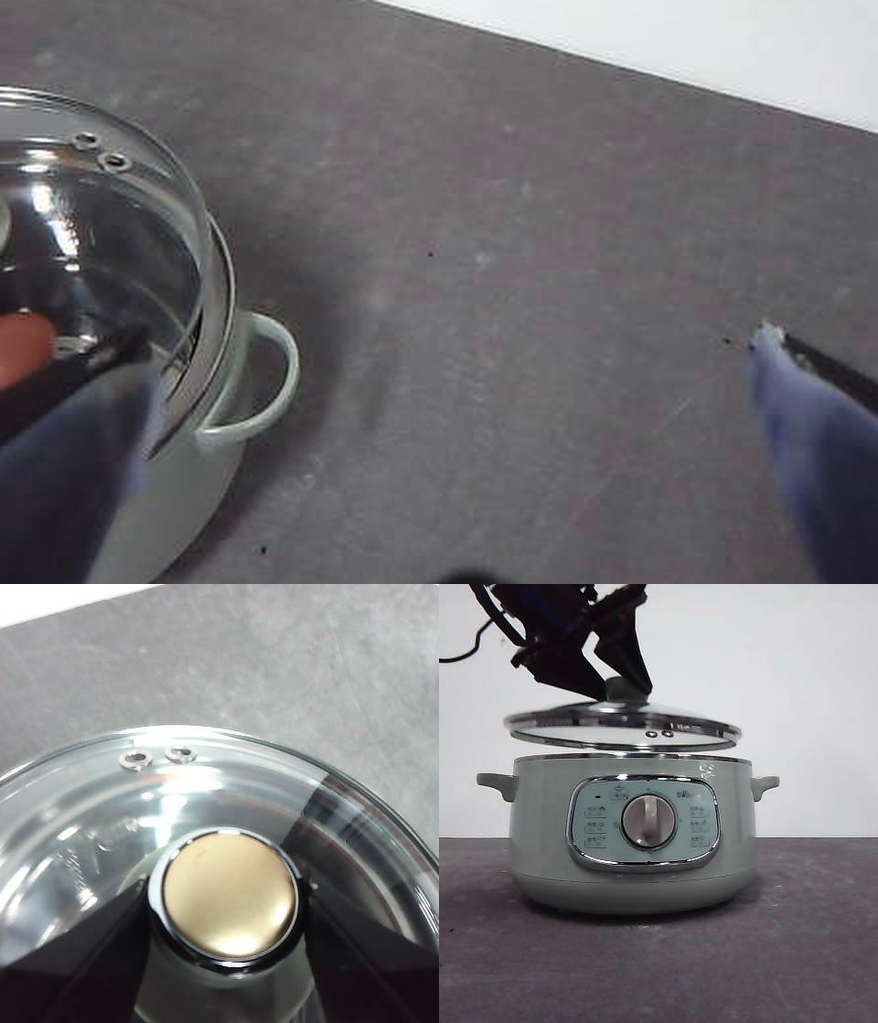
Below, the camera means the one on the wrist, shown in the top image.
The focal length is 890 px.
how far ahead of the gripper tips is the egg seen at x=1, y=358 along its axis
245 mm

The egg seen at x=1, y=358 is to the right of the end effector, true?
no

